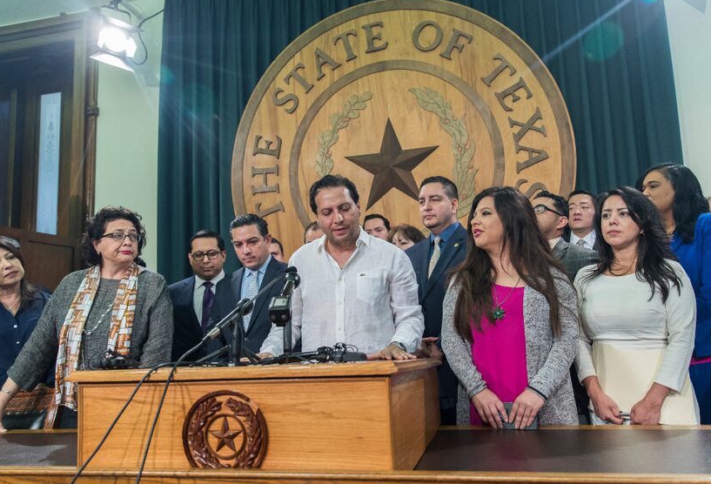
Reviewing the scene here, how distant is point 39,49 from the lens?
5.69 metres

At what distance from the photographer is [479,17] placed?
4.26 meters

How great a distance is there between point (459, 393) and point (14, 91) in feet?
18.7

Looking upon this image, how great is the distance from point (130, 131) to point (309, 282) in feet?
11.8

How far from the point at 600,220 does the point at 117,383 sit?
1785 mm

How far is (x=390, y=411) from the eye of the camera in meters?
1.26

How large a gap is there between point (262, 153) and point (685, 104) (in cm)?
280

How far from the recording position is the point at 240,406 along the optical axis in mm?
1367

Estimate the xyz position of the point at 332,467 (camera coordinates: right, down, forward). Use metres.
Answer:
(-0.05, 0.45, 1.29)

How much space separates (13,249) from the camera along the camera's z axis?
9.81 feet

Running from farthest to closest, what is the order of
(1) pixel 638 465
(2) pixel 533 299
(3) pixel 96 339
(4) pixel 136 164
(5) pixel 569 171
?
(4) pixel 136 164
(5) pixel 569 171
(3) pixel 96 339
(2) pixel 533 299
(1) pixel 638 465

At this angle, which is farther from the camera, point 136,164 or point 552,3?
point 136,164

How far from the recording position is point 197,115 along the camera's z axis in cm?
504

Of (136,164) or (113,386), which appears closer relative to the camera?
(113,386)

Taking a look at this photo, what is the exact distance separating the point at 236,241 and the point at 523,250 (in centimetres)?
167

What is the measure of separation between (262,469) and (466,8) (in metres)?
3.71

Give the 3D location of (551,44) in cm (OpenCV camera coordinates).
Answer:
(129, -130, 423)

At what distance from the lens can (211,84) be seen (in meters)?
5.05

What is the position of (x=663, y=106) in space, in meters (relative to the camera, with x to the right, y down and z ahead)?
(1.87, -0.82, 3.91)

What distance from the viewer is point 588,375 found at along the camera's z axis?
2198mm

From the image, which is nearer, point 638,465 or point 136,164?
point 638,465

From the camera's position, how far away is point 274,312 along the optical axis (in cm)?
147

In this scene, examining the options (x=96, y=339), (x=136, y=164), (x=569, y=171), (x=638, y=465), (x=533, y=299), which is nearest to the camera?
(x=638, y=465)
